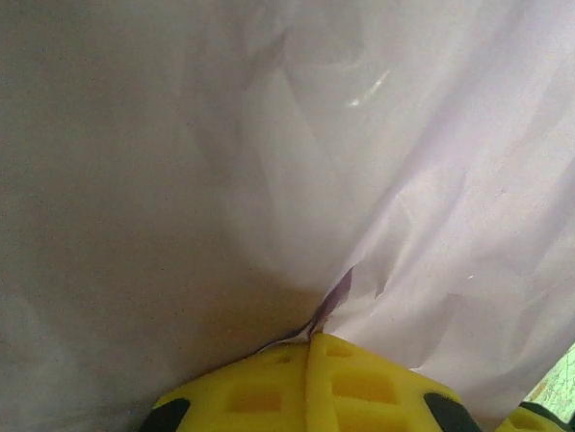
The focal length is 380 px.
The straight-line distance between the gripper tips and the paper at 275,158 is 54 mm.
